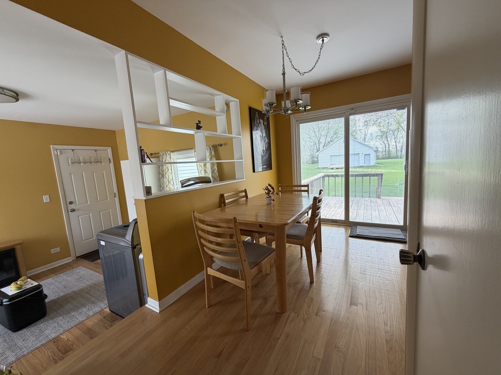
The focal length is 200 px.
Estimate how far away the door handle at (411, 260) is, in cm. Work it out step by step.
Opposite edges: (399, 259), (425, 259)
Physical span ≈ 8.1 cm
Span in the image = 425 − 399 = 26 px
Depth = focal length × physical span / span in the image = 200 × 8.1 / 26 = 62.3 cm
